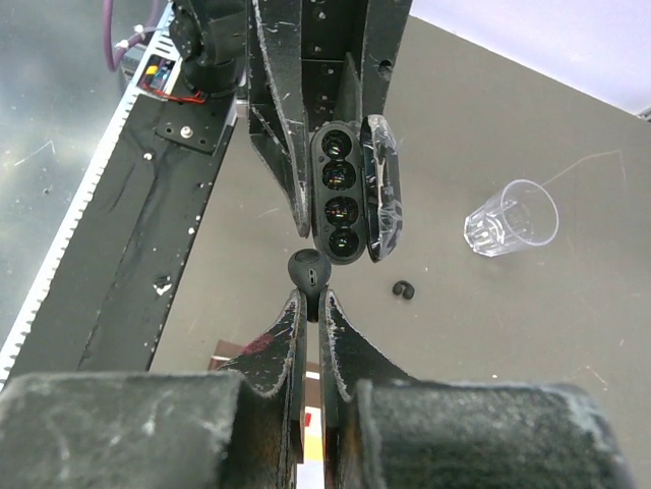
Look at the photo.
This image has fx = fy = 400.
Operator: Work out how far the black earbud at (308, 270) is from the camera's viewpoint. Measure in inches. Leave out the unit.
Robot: 5.5
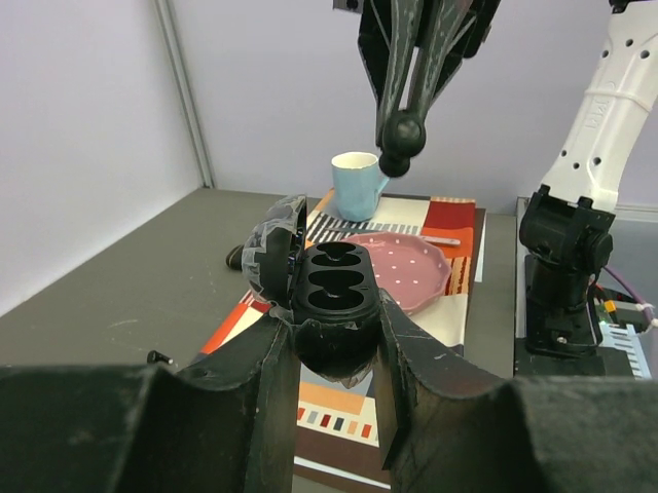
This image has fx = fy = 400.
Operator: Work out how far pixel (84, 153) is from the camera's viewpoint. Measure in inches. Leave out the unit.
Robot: 28.4
